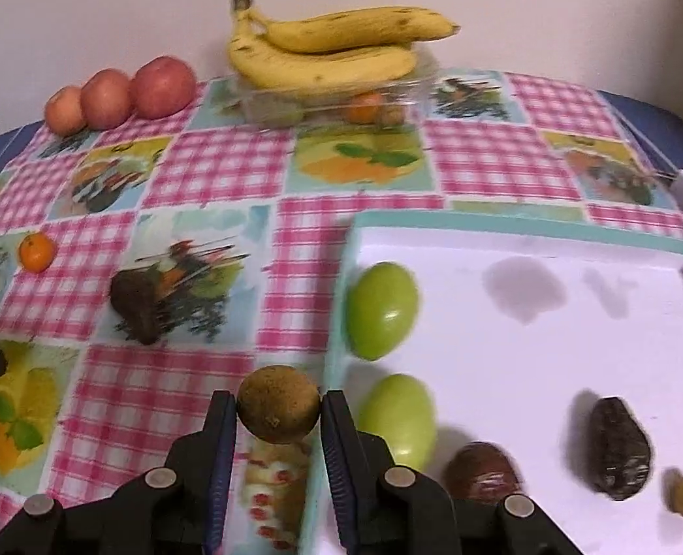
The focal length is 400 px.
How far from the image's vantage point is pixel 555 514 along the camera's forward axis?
15.9cm

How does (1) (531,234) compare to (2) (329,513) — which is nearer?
(2) (329,513)

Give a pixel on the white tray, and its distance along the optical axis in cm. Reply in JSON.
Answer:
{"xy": [537, 302], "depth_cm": 23.1}

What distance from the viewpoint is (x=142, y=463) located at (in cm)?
18.6

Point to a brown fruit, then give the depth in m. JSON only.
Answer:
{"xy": [482, 475], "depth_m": 0.151}

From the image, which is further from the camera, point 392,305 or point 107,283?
point 107,283

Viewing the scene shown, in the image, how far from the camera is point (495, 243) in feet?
0.825

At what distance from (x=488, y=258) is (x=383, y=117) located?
16.3 centimetres

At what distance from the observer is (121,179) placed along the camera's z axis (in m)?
0.330

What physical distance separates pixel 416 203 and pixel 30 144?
0.541 meters

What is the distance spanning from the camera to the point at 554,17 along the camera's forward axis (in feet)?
1.179

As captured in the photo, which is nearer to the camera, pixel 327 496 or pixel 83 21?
pixel 327 496

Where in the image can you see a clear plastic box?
[335, 103]

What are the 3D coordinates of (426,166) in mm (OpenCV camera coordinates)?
(70, -88, 307)

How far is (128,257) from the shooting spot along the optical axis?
27.7 cm

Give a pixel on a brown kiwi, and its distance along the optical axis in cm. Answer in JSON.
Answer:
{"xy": [277, 403], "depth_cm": 11.3}

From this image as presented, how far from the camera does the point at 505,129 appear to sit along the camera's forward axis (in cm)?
35.0

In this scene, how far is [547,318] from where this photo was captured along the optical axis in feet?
0.736

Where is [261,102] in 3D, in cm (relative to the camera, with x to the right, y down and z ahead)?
(-6.5, -15.4, 32.2)

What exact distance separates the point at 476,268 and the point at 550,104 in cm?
27.7

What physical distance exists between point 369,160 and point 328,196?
0.055 meters

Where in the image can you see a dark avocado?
(619, 456)
